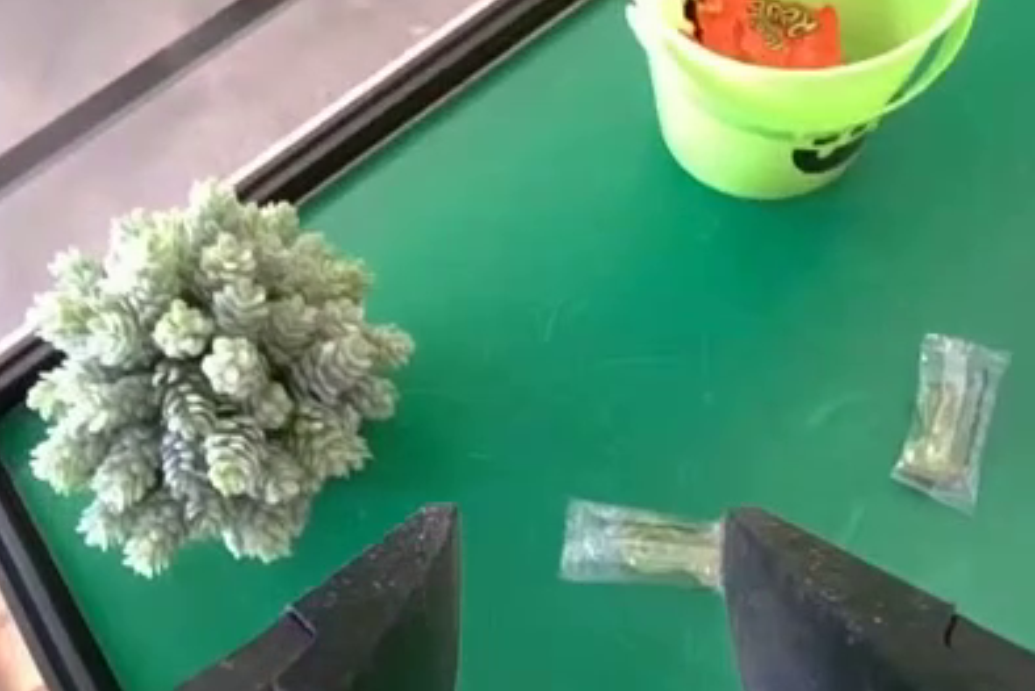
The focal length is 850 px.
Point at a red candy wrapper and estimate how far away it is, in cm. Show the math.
Position in the image: (776, 32)
Edges: (685, 0), (840, 51)
Span in pixels = √((840 - 685)² + (51 - 0)²) = 163 px
True span ≈ 8.5 cm
Depth = focal length × true span / span in pixels = 850 × 8.5 / 163 = 44.3 cm
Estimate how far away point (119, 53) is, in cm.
167.4
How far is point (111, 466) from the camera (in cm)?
31.2
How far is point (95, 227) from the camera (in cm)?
153.4
